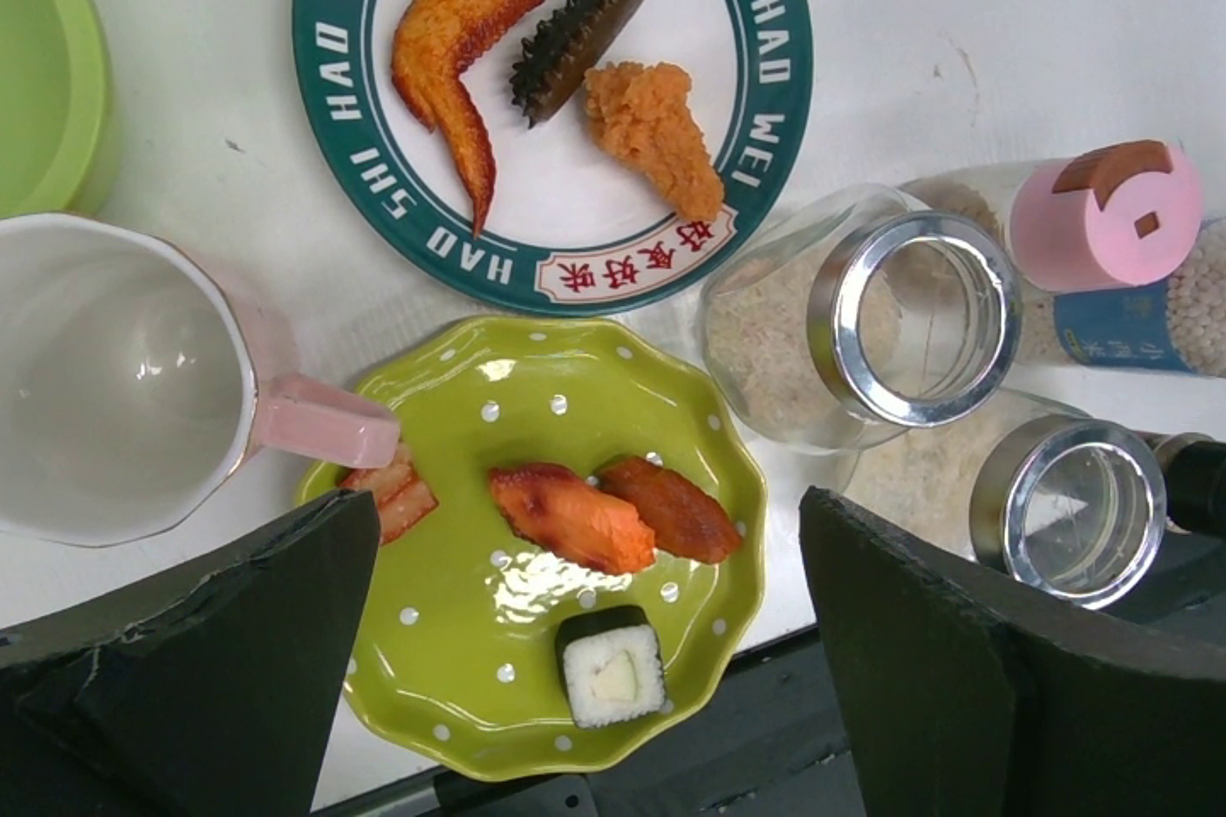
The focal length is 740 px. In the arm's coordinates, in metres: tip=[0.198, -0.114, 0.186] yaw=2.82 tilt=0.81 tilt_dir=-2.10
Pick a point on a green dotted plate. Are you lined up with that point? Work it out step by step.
Green dotted plate: at (525, 390)
Going straight down, the gripper lands at: (508, 425)
Gap right in the image ≈ 0.007 m
Gap up in the image ≈ 0.014 m
Image right, in the arm's axes = (cos(yaw), sin(yaw)) = (cos(2.82), sin(2.82)) = (-0.949, 0.316)
Image up, in the arm's axes = (-sin(yaw), cos(yaw)) = (-0.316, -0.949)
Move = gap right × image right + gap up × image up = 0.007 × (-0.949, 0.316) + 0.014 × (-0.316, -0.949) = (-0.011, -0.011) m
Goal = tip + move = (0.198, -0.114) + (-0.011, -0.011) = (0.187, -0.125) m
Length of the move = √((-0.011)² + (-0.011)²) = 0.016 m
Lined up (within 0.02 m)? 0.016 < 0.02, so yes
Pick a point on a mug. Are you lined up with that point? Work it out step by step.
Mug: at (87, 378)
Going straight down, the gripper lands at: (508, 425)
Gap right in the image ≈ -0.146 m
Gap up in the image ≈ 0.022 m
Image right, in the arm's axes = (cos(yaw), sin(yaw)) = (cos(2.82), sin(2.82)) = (-0.949, 0.316)
Image up, in the arm's axes = (-sin(yaw), cos(yaw)) = (-0.316, -0.949)
Move = gap right × image right + gap up × image up = -0.146 × (-0.949, 0.316) + 0.022 × (-0.316, -0.949) = (0.132, -0.067) m
Goal = tip + move = (0.198, -0.114) + (0.132, -0.067) = (0.330, -0.181) m
Length of the move = √(0.132² + (-0.067)²) = 0.148 m
Lined up (within 0.02 m)? 0.148 ≥ 0.02, so no
